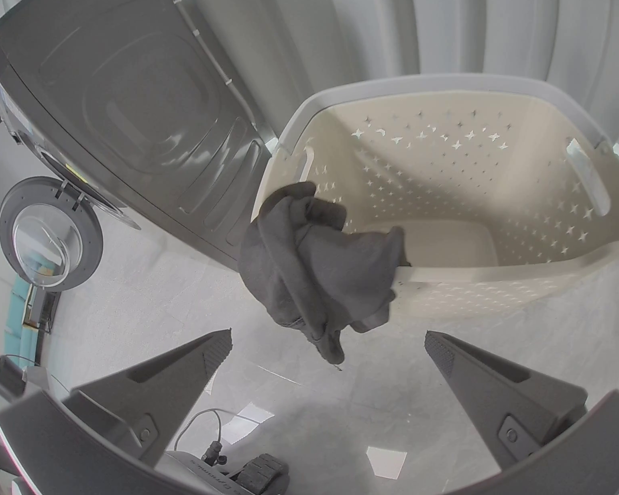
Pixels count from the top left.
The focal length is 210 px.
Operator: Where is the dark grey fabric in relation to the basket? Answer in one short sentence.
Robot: It is hanging over the rim of the basket.
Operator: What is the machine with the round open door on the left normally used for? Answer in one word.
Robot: Laundry
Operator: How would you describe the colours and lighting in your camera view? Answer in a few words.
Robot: Muted colours, fairly bright lighting
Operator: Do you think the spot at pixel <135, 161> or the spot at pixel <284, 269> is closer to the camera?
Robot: spot at pixel <284, 269>
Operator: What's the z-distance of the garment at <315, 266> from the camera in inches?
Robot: 5.4
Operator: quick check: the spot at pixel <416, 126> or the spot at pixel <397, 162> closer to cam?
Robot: spot at pixel <416, 126>
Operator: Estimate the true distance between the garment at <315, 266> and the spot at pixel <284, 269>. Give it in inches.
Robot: 0.8
